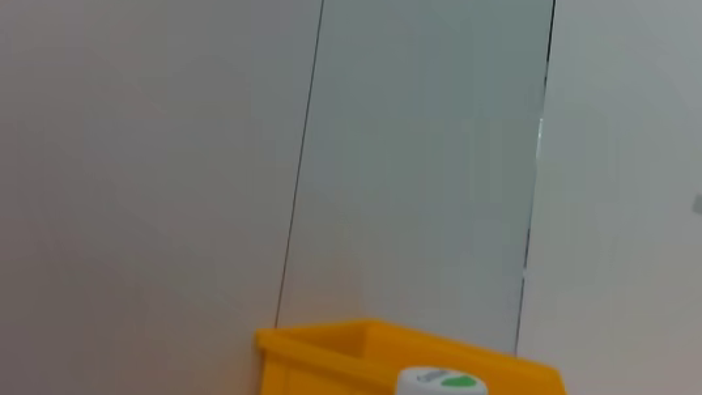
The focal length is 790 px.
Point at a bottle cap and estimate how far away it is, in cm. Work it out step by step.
Position in the image: (443, 390)
Opposite edges: (396, 389), (486, 389)
Size in pixels = 486 - 396 = 90 px
True size ≈ 3.1 cm
Depth = focal length · true size / size in pixels = 790 · 3.1 / 90 = 27.2 cm
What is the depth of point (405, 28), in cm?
73.0
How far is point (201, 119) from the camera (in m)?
0.53
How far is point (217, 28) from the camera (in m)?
0.54
